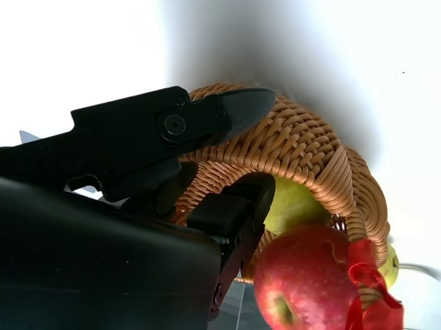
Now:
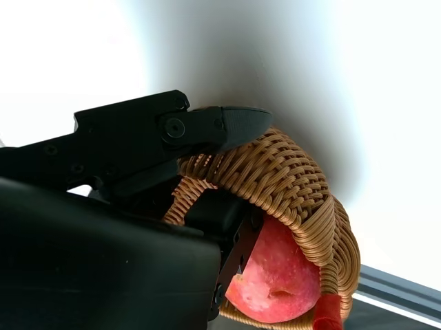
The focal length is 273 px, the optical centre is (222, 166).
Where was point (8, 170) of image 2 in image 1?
on the gripper
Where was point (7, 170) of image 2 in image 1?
on the gripper
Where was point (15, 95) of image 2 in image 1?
out of view
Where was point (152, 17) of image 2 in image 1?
out of view
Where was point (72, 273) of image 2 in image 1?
on the gripper
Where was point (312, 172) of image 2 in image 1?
moved
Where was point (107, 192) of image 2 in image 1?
on the gripper
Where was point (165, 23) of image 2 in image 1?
out of view
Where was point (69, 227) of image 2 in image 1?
on the gripper
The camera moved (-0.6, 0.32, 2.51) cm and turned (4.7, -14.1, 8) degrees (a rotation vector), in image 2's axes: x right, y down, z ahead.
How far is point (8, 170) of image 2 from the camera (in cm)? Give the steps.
Match in image 1: it moves with the camera, so can't triangulate
Depth by eye ≈ 6.6 cm
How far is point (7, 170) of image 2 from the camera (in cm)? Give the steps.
Match in image 1: it moves with the camera, so can't triangulate
Depth by eye ≈ 6.5 cm
